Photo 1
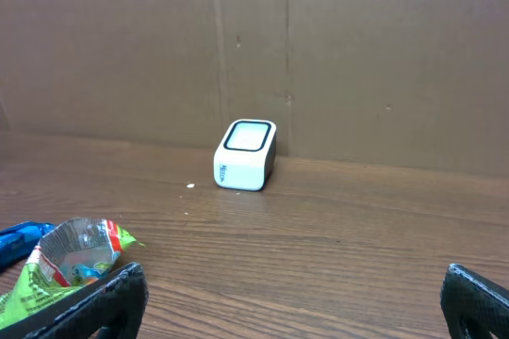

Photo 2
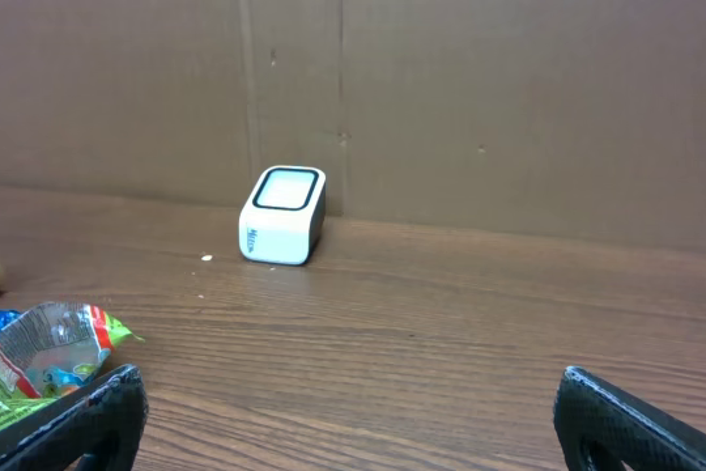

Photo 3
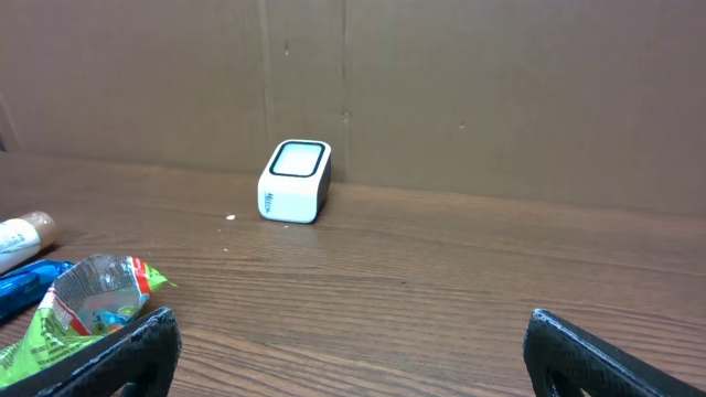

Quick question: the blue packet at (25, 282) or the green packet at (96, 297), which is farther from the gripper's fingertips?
the blue packet
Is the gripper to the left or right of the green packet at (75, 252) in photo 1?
right
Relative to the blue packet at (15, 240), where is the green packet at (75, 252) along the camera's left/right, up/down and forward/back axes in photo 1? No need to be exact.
right by 10 centimetres; down by 0 centimetres; back by 4 centimetres
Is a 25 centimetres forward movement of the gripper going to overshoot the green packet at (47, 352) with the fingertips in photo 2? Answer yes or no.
yes
